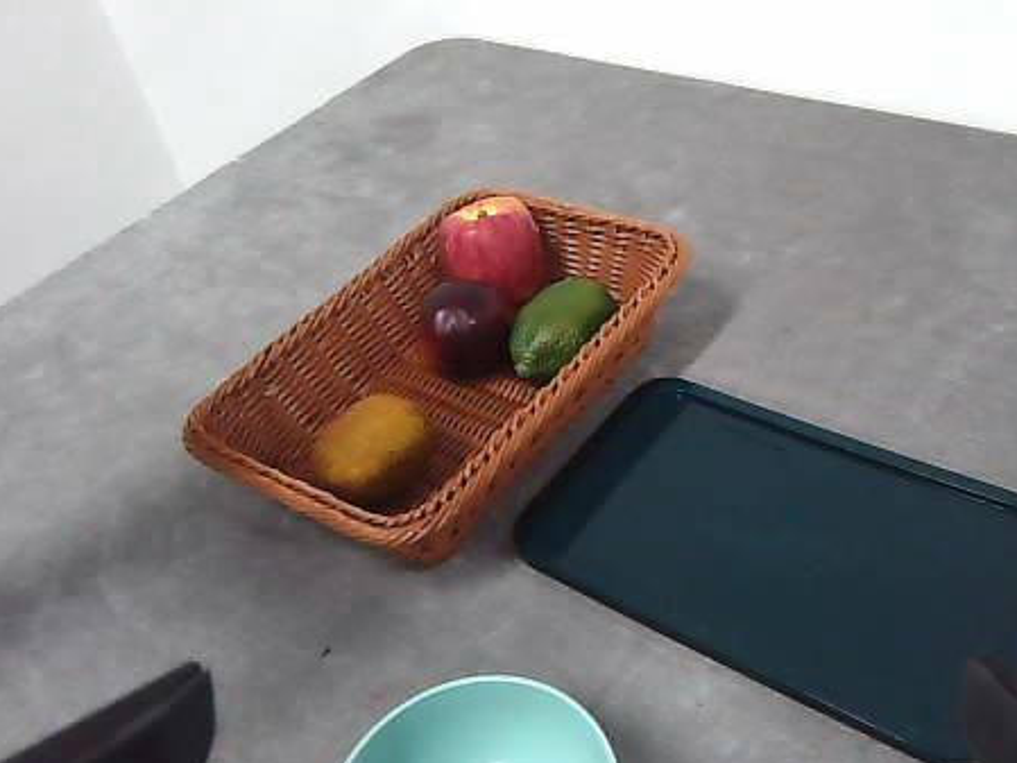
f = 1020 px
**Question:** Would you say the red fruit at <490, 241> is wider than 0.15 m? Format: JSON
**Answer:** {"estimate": false}

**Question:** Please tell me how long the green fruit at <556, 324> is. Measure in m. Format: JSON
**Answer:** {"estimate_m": 0.072}

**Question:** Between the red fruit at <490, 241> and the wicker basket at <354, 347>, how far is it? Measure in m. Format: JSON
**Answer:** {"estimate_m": 0.111}

